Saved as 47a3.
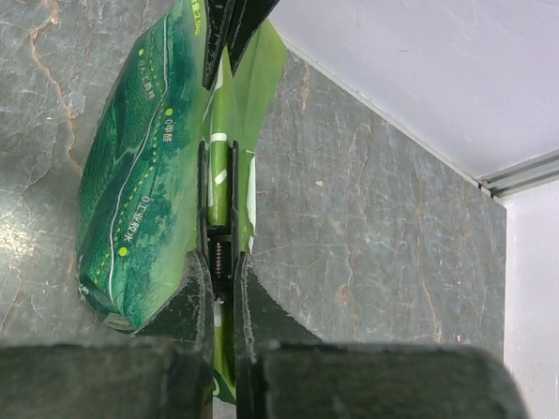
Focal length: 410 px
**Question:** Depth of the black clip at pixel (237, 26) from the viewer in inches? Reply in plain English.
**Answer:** 6.5 inches.

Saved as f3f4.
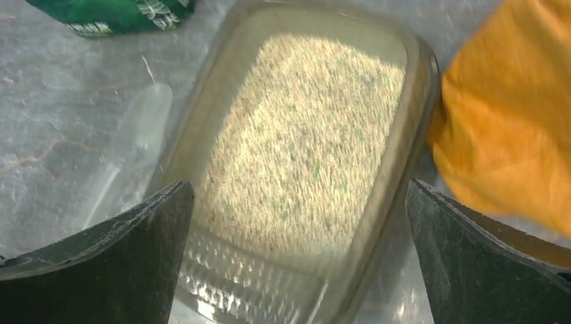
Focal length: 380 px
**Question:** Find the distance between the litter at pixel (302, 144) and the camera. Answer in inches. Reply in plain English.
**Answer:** That's 18.1 inches.

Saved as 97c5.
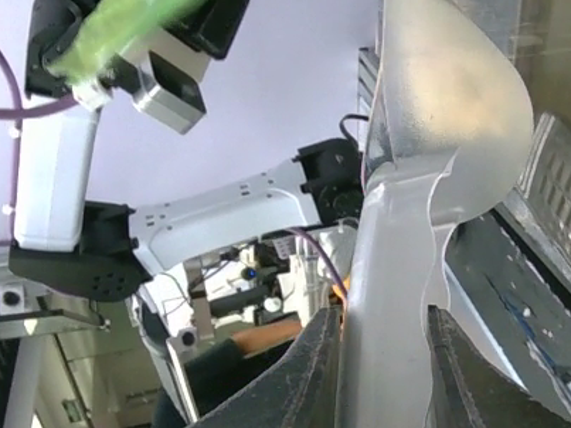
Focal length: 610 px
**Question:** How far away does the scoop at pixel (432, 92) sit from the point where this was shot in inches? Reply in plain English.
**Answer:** Roughly 6.6 inches.

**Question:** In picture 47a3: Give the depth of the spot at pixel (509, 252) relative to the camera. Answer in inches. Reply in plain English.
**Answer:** Depth: 24.7 inches.

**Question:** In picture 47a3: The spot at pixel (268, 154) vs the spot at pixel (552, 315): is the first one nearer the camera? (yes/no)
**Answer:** yes

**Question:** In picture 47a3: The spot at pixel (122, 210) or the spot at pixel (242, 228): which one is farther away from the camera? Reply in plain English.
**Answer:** It's the spot at pixel (122, 210).

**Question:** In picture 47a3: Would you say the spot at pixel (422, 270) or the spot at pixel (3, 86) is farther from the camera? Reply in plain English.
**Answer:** the spot at pixel (422, 270)

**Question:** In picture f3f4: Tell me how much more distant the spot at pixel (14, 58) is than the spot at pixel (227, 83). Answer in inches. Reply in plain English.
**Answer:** The spot at pixel (14, 58) sits 6.2 inches further back.

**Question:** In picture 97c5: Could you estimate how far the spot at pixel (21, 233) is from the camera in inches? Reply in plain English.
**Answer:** Depth: 24.4 inches.

